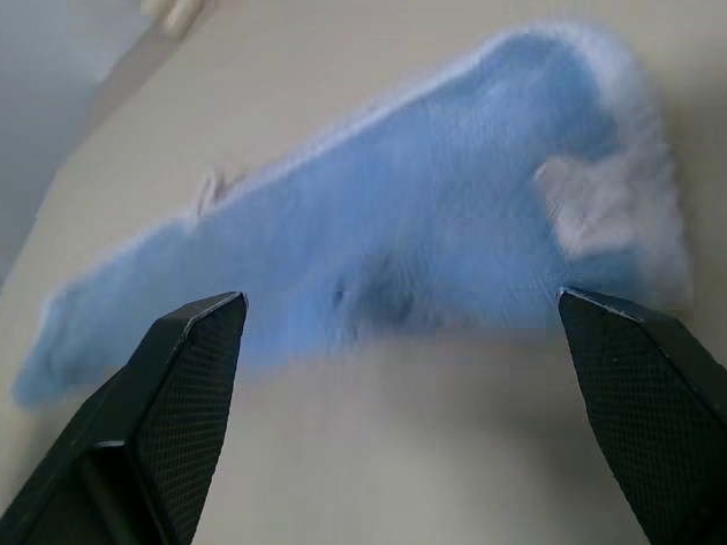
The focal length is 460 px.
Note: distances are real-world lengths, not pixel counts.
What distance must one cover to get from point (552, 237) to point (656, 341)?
4.1 centimetres

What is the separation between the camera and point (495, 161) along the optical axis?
12.1 centimetres

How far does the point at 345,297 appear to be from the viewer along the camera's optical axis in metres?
0.151

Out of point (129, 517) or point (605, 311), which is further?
point (605, 311)

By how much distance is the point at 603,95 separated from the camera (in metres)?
0.113

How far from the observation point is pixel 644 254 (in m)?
0.098

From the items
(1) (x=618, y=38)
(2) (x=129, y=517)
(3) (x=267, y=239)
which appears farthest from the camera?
(3) (x=267, y=239)

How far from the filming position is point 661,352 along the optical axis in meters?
0.068

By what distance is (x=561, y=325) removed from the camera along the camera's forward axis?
10.1 centimetres

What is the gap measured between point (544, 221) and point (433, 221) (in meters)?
0.032

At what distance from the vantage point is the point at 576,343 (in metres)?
0.091

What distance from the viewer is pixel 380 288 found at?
142mm

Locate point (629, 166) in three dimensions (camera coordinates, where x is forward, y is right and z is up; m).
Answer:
(0.105, 0.061, 0.024)

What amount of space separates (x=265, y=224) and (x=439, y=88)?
9.8 centimetres

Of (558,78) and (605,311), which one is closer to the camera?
(605,311)

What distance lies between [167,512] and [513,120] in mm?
117

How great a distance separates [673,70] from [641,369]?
82 millimetres

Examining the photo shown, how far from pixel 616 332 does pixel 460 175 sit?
0.209ft

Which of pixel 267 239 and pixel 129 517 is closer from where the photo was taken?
pixel 129 517

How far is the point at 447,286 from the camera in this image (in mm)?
124

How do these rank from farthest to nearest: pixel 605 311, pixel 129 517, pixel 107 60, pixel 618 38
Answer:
pixel 107 60
pixel 618 38
pixel 605 311
pixel 129 517

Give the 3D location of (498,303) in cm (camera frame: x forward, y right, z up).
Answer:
(11.2, 3.3, -0.8)

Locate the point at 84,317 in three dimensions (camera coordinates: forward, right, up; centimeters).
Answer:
(34.3, -21.4, -3.5)
